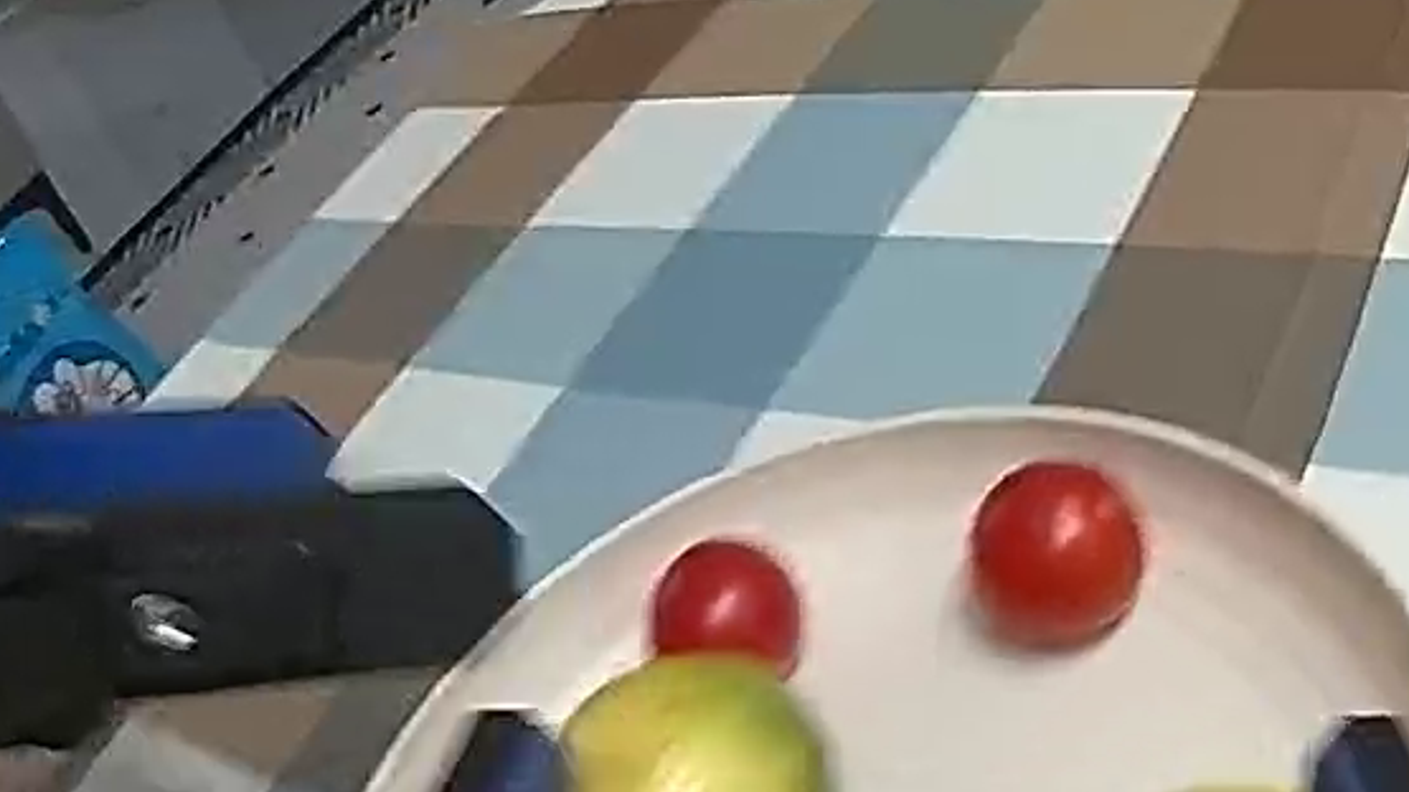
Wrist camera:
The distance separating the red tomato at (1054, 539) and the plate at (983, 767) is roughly 42 mm.
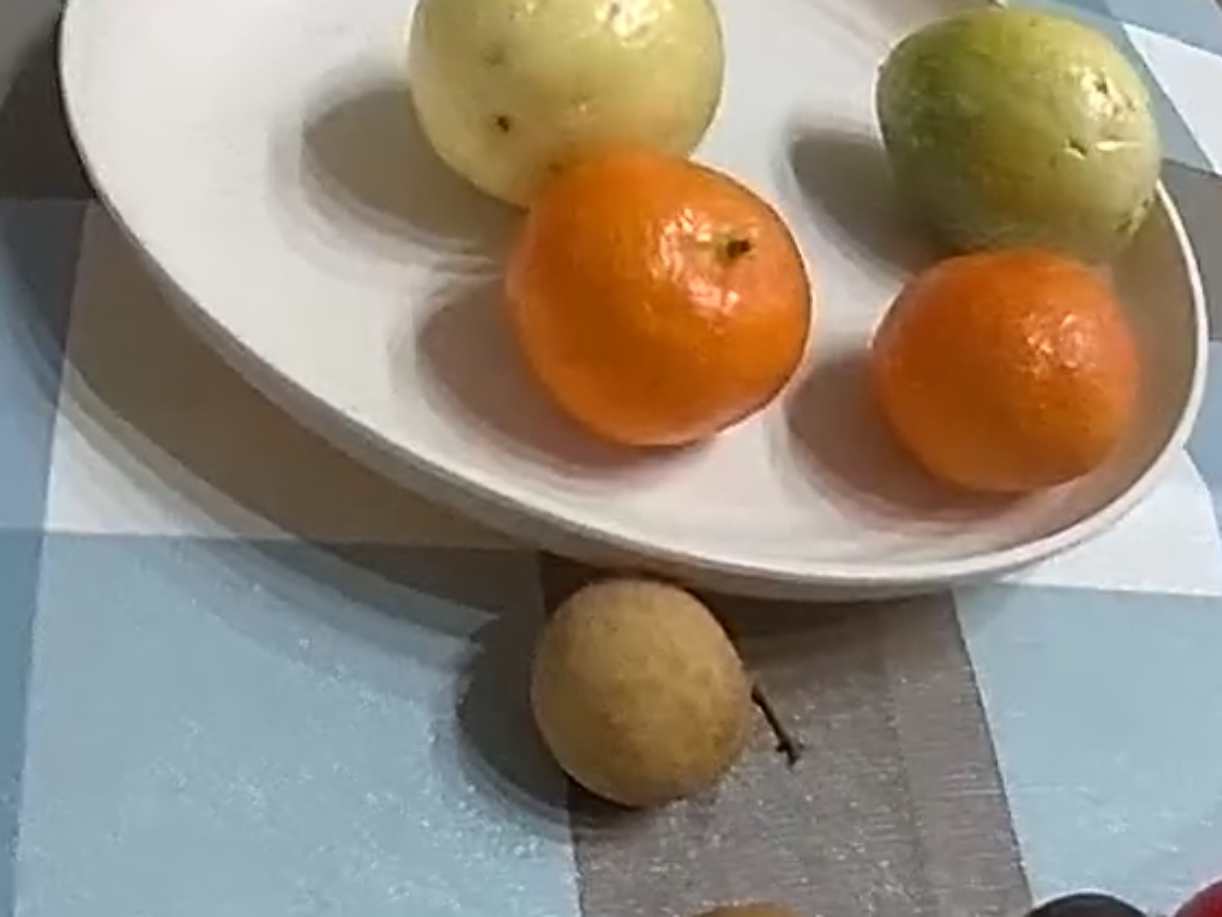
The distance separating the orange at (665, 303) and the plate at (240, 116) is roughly 88 mm.
